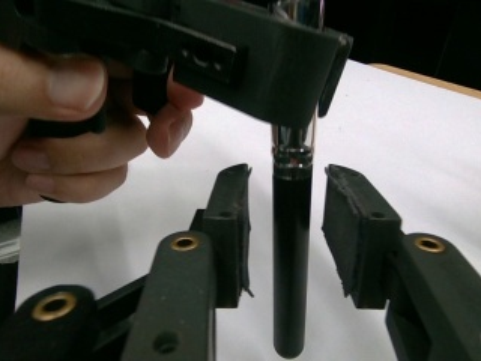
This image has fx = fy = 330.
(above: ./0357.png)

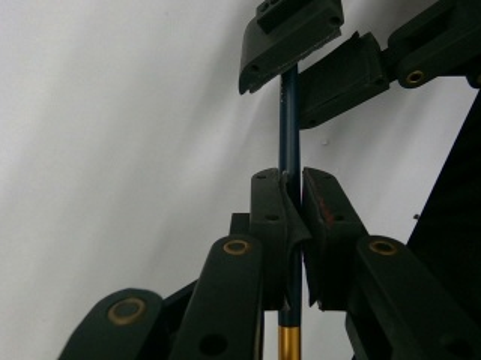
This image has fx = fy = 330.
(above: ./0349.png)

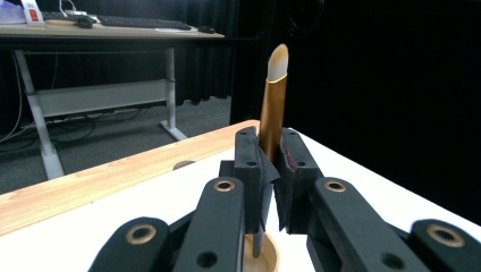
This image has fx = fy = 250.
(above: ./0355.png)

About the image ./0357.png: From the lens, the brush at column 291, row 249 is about 88 millimetres away.
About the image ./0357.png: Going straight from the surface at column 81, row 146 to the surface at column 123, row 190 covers 125 millimetres.
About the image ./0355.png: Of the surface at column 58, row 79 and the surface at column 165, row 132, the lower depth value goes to the surface at column 58, row 79.
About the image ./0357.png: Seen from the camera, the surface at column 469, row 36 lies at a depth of 1170 millimetres.
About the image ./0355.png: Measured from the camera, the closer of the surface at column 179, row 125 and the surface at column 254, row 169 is the surface at column 254, row 169.
